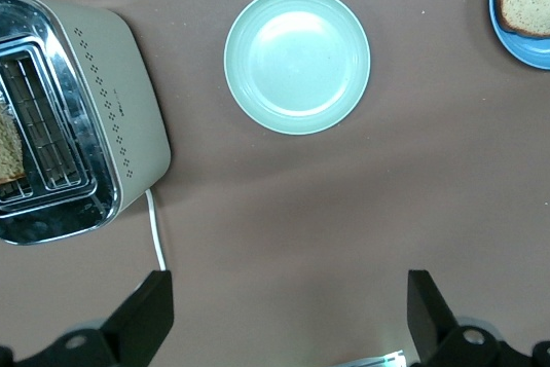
L/R offset to the toaster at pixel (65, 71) from the tips? (Unit: cm) A rough figure will do.
Left by 23 cm.
How far does the hand have to reach forward to get level with the toaster? (Unit: cm) A rough figure will do.
23 cm.
